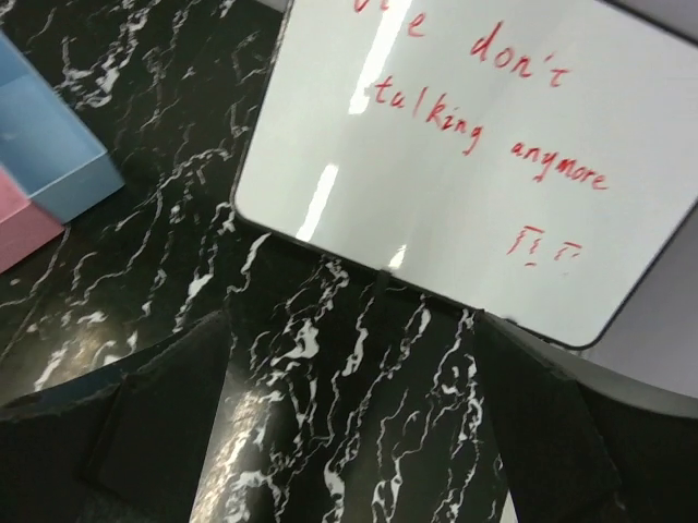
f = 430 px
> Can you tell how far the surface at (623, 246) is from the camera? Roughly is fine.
418 mm
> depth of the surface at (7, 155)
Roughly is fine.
425 mm
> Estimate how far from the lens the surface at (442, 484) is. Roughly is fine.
437 mm
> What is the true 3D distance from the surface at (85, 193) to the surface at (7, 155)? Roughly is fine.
104 mm
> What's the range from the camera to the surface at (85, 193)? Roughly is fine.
404 mm
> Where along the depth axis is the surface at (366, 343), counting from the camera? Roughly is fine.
454 mm
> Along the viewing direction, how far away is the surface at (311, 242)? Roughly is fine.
433 mm
